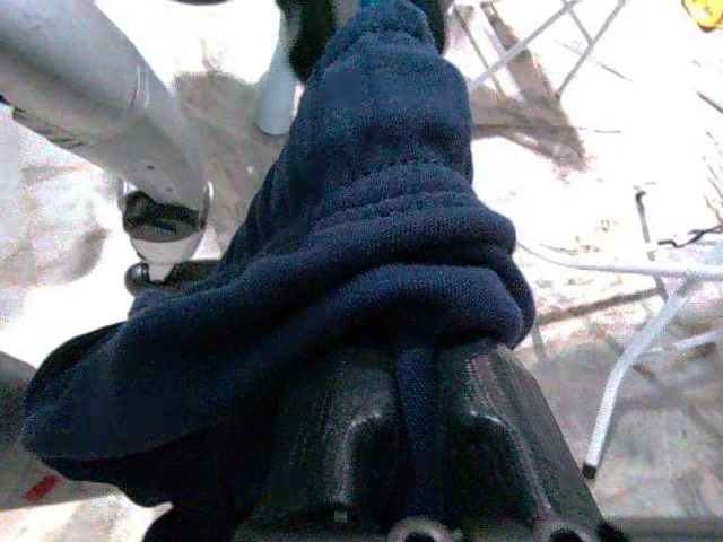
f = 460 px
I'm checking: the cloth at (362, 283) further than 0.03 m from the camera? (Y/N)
Y.
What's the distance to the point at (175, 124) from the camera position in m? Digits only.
0.402
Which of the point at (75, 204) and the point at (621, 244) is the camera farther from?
point at (621, 244)
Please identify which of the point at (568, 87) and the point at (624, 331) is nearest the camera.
point at (624, 331)
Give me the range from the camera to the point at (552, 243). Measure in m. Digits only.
1.033
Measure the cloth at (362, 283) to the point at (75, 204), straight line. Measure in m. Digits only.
0.903
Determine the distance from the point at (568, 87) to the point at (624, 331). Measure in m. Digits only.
0.695
